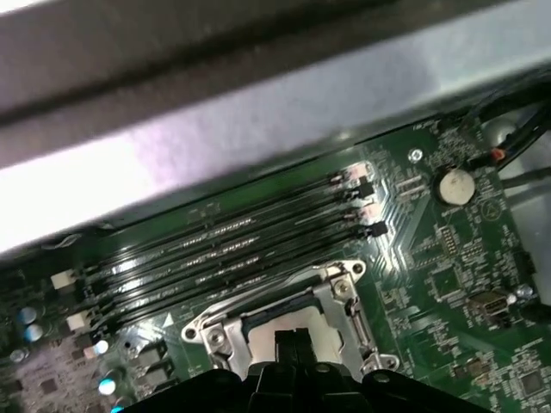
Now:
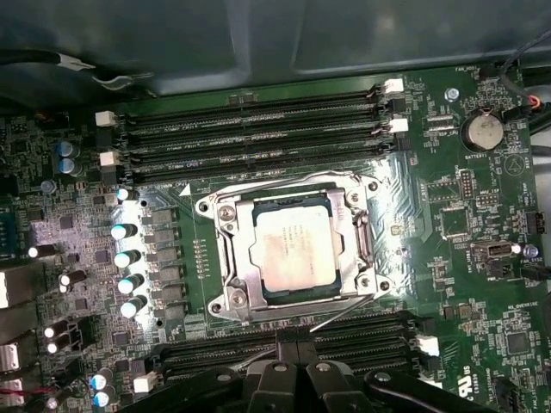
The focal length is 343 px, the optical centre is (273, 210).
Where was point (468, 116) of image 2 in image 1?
[436, 172]
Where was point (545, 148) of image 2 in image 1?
[515, 179]
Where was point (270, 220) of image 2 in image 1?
[262, 333]
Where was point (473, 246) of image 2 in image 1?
[469, 301]
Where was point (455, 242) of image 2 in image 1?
[450, 301]
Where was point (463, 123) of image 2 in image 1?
[433, 181]
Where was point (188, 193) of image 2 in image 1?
[170, 322]
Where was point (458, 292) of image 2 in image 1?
[464, 349]
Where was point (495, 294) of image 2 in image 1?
[500, 342]
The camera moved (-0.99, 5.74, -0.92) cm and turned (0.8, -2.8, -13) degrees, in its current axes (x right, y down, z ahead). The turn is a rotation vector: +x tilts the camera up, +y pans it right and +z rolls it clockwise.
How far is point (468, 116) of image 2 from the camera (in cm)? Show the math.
In image 1: (436, 172)
Lens distortion: small
With the camera's turn undone = (436, 172) rotated by (-0.8, 2.8, 13) degrees = (461, 216)
Parallax in y = 216 - 116 = 100 px
Pixels from centre = 216 - 210 = 6 px
Depth = (focal length * move down - pixels from centre * move ahead) / parallax = (343 * 5.74 - 6 * (-0.92)) / 100 = (1968.82 - (-5.52)) / 100 = 1974.34 / 100 = 19.7 cm
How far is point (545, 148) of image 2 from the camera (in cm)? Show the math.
In image 1: (515, 179)
Lens distortion: small
With the camera's turn undone = (515, 179) rotated by (-0.8, 2.8, 13) degrees = (541, 242)
Parallax in y = 242 - 148 = 94 px
Pixels from centre = 242 - 210 = 32 px
Depth = (focal length * move down - pixels from centre * move ahead) / parallax = (343 * 5.74 - 32 * (-0.92)) / 94 = (1968.82 - (-29.44)) / 94 = 1998.26 / 94 = 21.3 cm
